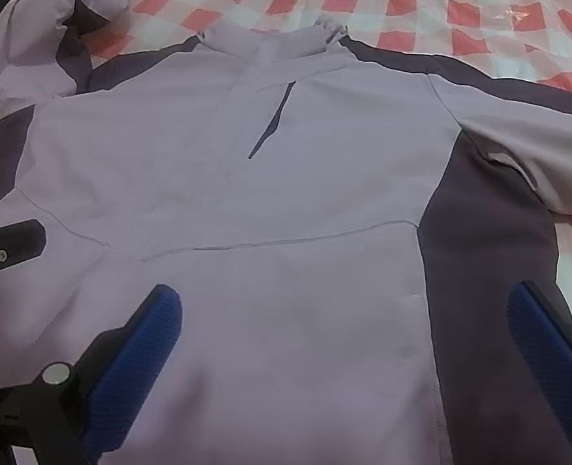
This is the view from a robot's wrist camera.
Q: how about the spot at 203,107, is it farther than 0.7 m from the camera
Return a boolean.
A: False
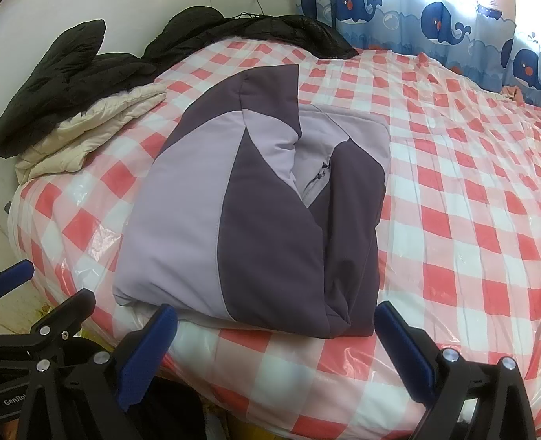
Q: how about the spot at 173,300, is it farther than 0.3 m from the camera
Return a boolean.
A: False
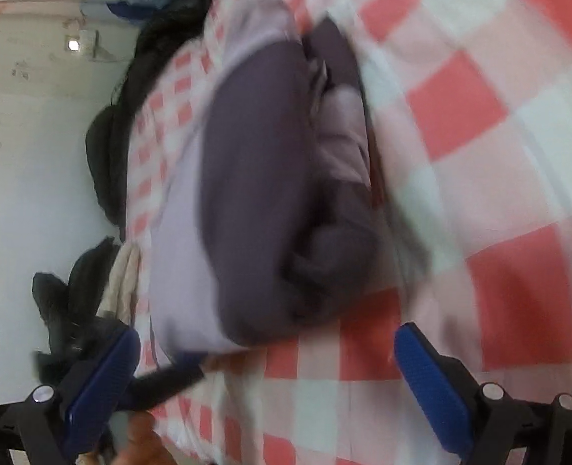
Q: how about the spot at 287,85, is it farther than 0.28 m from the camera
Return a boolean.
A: False
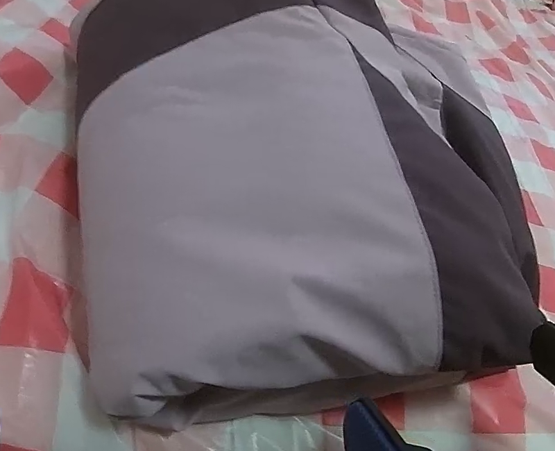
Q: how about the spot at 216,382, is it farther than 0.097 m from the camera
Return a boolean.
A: True
